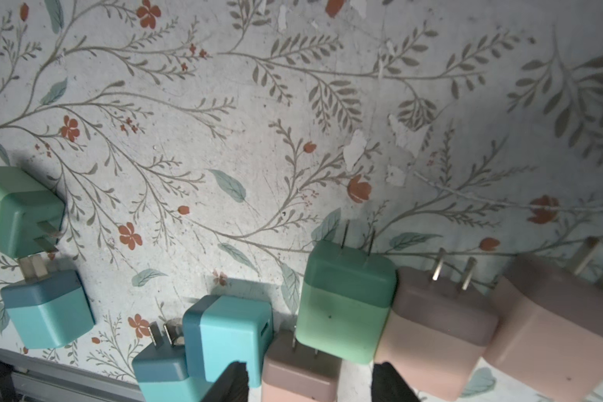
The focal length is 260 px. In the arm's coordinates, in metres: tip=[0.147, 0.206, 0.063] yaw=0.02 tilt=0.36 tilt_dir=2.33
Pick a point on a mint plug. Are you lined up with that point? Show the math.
Mint plug: pixel (344, 305)
Where the gripper would land: (332, 328)
Error right in the image ≈ 0.005 m
Error up in the image ≈ 0.011 m
Image right, in the arm's axes = (cos(yaw), sin(yaw)) = (cos(0.02), sin(0.02)) = (1.000, 0.020)
Image up, in the arm's axes = (-sin(yaw), cos(yaw)) = (-0.020, 1.000)
Move = error right · image right + error up · image up = 0.005 · (1.000, 0.020) + 0.011 · (-0.020, 1.000) = (0.005, 0.011) m
Target = tip + move = (0.147, 0.206) + (0.005, 0.011) = (0.152, 0.217) m
Distance to move = √(0.005² + 0.011²) = 0.012 m
Lined up (within 0.02 m)? 0.012 < 0.02, so yes
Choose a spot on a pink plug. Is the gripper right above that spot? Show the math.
Pink plug: pixel (299, 386)
Where the gripper would land: (332, 328)
Error right in the image ≈ -0.017 m
Error up in the image ≈ -0.034 m
Image right, in the arm's axes = (cos(yaw), sin(yaw)) = (cos(0.02), sin(0.02)) = (1.000, 0.020)
Image up, in the arm's axes = (-sin(yaw), cos(yaw)) = (-0.020, 1.000)
Move = error right · image right + error up · image up = -0.017 · (1.000, 0.020) + (-0.034) · (-0.020, 1.000) = (-0.016, -0.034) m
Target = tip + move = (0.147, 0.206) + (-0.016, -0.034) = (0.131, 0.172) m
Distance to move = √((-0.016)² + (-0.034)²) = 0.038 m
Lined up (within 0.02 m)? 0.038 ≥ 0.02, so no
